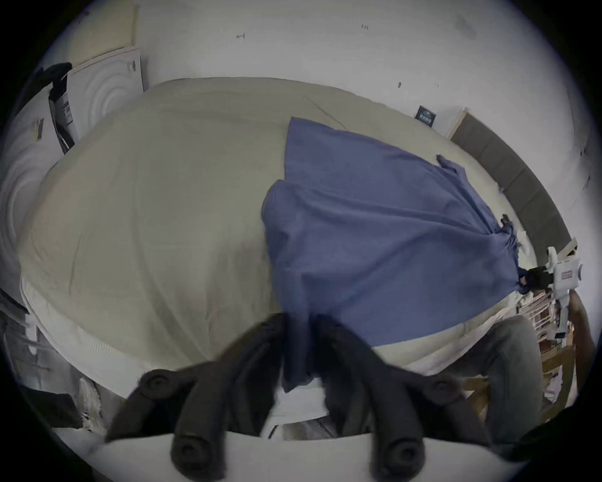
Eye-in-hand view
the spot at (235, 99) depth (from camera):
12.6 inches.
closer one (the spot at (347, 162), the spot at (360, 117)):
The spot at (347, 162).
true distance the spot at (323, 148) to the spot at (166, 196):
8.6 inches.
the spot at (345, 223) observed depth:
7.1 inches.
range the spot at (397, 306) to the spot at (347, 162):
8.1 inches.
estimated depth of the spot at (166, 196):
5.8 inches.
